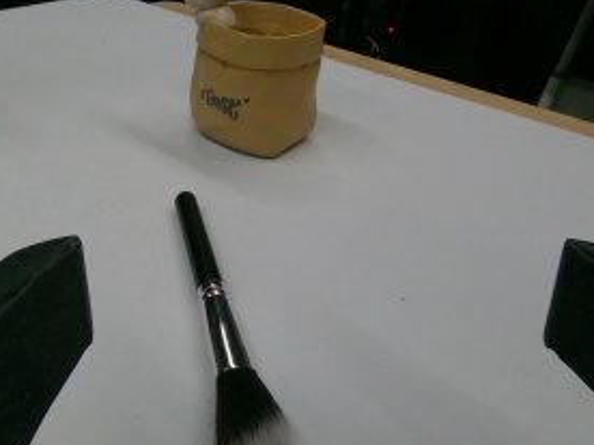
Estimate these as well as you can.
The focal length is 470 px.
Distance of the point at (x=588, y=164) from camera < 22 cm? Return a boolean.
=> false
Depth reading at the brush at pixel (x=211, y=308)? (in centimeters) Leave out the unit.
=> 18.4
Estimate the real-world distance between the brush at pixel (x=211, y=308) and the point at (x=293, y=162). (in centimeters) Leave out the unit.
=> 14.2
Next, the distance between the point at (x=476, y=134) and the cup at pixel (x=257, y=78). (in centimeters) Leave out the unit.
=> 18.3
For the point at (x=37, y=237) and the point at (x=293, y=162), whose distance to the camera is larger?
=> point at (x=293, y=162)
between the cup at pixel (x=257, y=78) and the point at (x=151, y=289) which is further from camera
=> cup at pixel (x=257, y=78)
